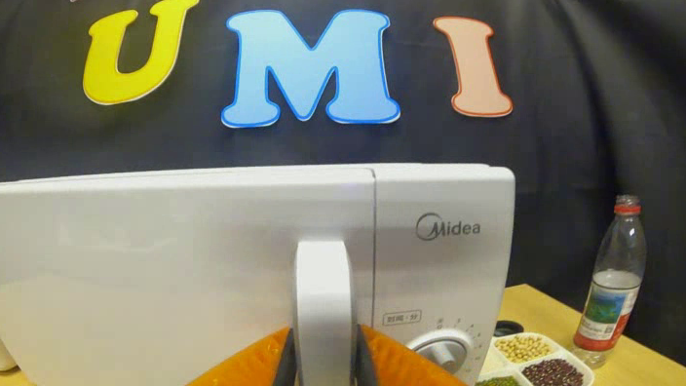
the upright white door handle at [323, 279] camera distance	10.7 cm.
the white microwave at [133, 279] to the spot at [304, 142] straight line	45.8 cm.
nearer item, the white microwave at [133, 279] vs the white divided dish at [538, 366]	The white microwave.
